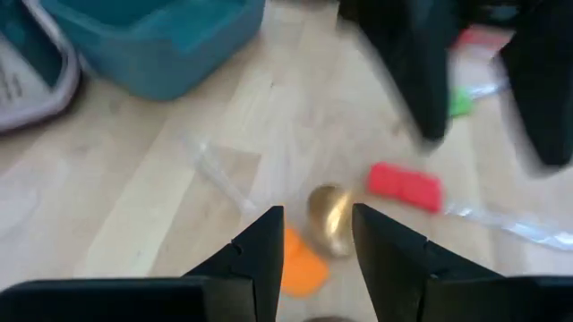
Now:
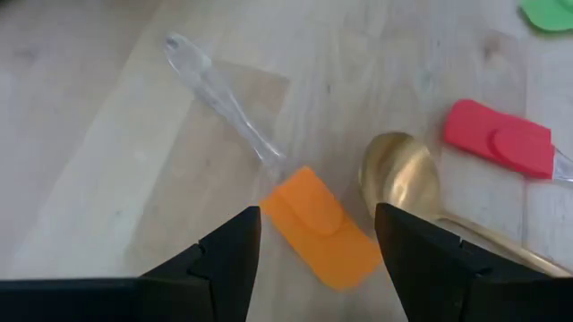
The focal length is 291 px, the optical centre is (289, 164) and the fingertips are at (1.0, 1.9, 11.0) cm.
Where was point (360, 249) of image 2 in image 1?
[312, 266]
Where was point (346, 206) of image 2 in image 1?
[301, 236]
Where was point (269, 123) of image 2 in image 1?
[246, 186]
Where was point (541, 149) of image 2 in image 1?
[435, 192]
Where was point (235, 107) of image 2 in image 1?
[223, 177]
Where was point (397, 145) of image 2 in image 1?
[338, 195]
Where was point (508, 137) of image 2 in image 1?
[413, 185]
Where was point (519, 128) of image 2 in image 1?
[419, 179]
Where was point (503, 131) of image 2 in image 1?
[409, 181]
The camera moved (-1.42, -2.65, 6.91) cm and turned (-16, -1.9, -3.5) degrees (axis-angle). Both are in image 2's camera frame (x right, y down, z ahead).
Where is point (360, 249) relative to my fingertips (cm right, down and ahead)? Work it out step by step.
Match in image 1: (312, 266)
Lens distortion: small
Corrected for the turn = (312, 266) rotated by (16, 1.9, 3.5) degrees = (317, 182)
Shift in y = 182 − 249 = -67 px
Pixels from centre = 182 − 164 = 18 px
Depth = (focal length × move down − pixels from centre × move ahead) / shift = (291 × (-2.65) − 18 × 6.91) / (-67) = (-771.15 − 124.38) / (-67) = -895.53 / (-67) = 13.4 cm
Right of the camera = (x − centre x) × depth / focal length = (360 − 289) × 13.4 / 291 = 3.3 cm
Down from the camera = (y − centre y) × depth / focal length = (249 − 164) × 13.4 / 291 = 3.9 cm
Offset = (right, down, depth) − fingertips = (3.3, 3.9, 13.4) − (1.0, 1.9, 11.0) = (2.3, 2.0, 2.4) cm
Between the fingers? no
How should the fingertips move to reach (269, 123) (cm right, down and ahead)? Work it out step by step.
Match in image 1: (246, 186)
Lens distortion: small
Corrected for the turn = (246, 186) rotated by (16, 1.9, 3.5) degrees = (256, 102)
Shift in y = 102 − 123 = -21 px
Pixels from centre = 102 − 164 = -62 px
Depth = (focal length × move down − pixels from centre × move ahead) / shift = (291 × (-2.65) − (-62) × 6.91) / (-21) = (-771.15 − (-428.42)) / (-21) = -342.73 / (-21) = 16.3 cm
Right of the camera = (x − centre x) × depth / focal length = (269 − 289) × 16.3 / 291 = -1.1 cm
Down from the camera = (y − centre y) × depth / focal length = (123 − 164) × 16.3 / 291 = -2.3 cm
Offset = (right, down, depth) − fingertips = (-1.1, -2.3, 16.3) − (1.0, 1.9, 11.0) = (-2.1, -4.2, 5.3) cm
Between the fingers? no
